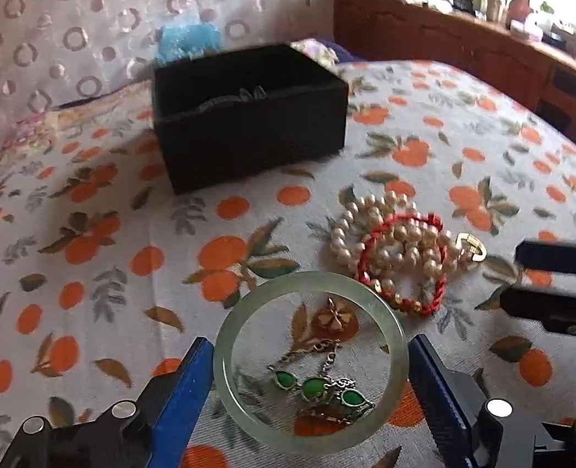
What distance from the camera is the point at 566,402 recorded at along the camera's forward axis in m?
0.107

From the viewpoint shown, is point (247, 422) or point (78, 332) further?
point (78, 332)

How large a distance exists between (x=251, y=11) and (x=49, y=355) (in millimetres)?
2130

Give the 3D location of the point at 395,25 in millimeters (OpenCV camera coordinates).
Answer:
(551, -1140, 1509)

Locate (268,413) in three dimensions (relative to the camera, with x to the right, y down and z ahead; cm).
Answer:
(-0.9, 7.2, 12.4)

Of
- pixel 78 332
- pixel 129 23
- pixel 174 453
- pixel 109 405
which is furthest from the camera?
pixel 129 23

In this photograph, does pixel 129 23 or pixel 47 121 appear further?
pixel 129 23

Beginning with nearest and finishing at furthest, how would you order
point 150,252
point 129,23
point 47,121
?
point 150,252
point 47,121
point 129,23

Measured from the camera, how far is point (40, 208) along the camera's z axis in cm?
22.8

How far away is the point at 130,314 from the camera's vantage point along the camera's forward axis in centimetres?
15.9

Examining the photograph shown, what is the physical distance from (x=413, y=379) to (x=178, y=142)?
6.96 inches

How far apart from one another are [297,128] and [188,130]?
0.072 m

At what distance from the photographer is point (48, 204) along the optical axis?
23.1 cm

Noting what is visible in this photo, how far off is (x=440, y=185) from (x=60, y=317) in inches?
10.19

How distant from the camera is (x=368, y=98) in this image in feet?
1.053

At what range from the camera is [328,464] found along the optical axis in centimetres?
10.7

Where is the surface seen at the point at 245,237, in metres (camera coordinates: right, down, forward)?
(-0.024, 0.002, 0.192)

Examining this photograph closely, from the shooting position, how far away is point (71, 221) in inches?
8.37

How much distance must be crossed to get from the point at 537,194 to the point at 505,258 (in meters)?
0.092

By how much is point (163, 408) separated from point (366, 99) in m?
0.324

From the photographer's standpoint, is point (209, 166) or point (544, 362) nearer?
point (544, 362)

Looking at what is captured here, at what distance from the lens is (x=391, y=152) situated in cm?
25.0

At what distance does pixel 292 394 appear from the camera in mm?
129
